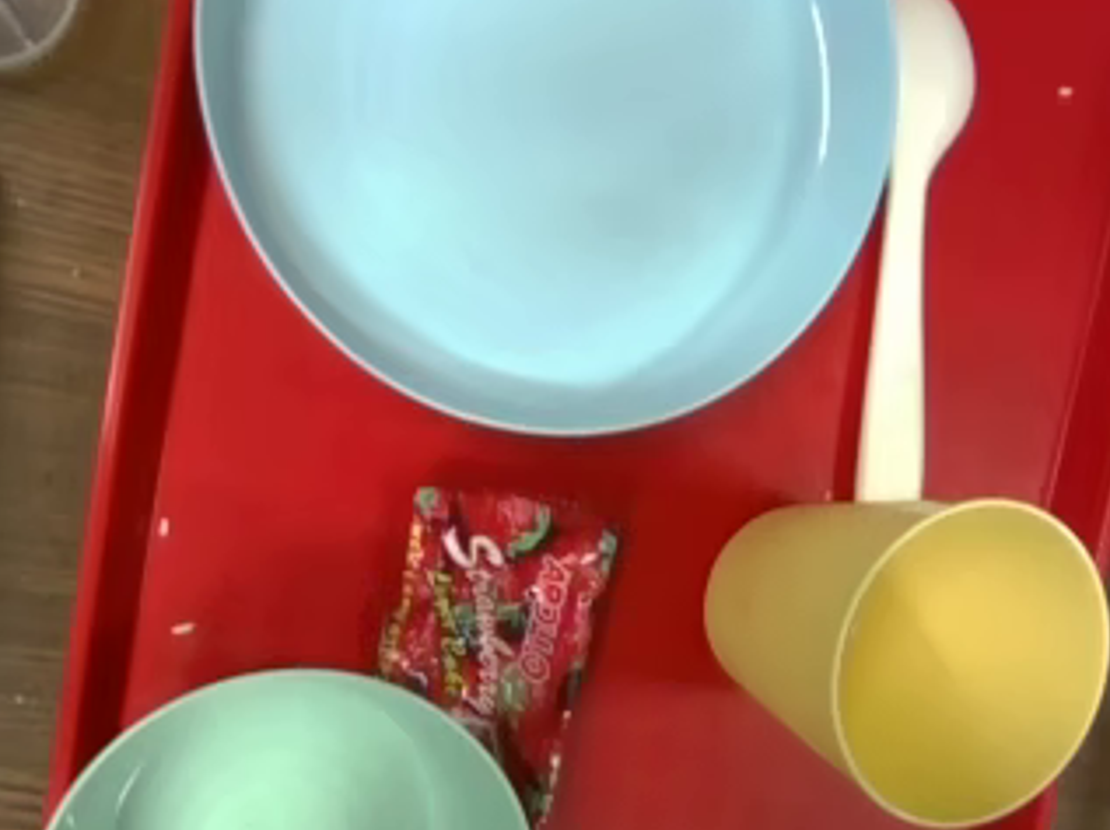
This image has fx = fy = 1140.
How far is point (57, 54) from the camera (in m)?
0.273
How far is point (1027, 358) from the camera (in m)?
0.351
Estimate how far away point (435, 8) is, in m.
0.289
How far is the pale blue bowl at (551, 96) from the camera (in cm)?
30.5
